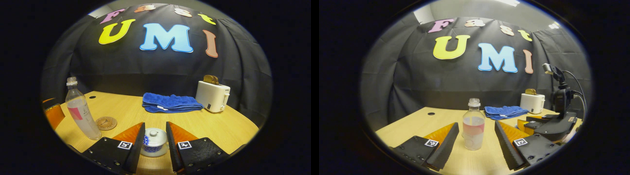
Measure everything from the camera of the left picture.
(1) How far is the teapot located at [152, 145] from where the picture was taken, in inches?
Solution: Approximately 3.8 inches
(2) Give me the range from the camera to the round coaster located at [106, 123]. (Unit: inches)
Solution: Approximately 8.5 inches
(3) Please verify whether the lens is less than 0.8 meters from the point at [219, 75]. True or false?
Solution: True
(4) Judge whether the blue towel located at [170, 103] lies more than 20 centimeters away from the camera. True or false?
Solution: True
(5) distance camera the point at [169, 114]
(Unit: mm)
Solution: Approximately 348 millimeters
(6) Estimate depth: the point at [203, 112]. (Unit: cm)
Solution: Approximately 34.9 centimeters
